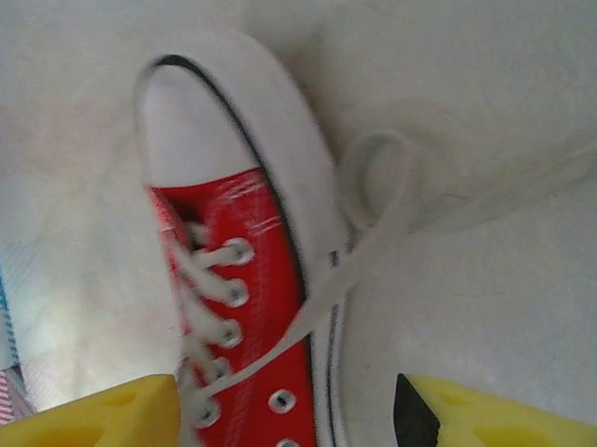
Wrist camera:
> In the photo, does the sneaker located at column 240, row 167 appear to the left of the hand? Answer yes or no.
yes
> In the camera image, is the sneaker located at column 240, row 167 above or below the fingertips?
above
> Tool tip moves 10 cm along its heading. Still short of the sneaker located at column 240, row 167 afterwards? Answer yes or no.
no
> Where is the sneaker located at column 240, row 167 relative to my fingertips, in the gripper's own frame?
left 1.4 cm / up 2.7 cm / forward 6.7 cm
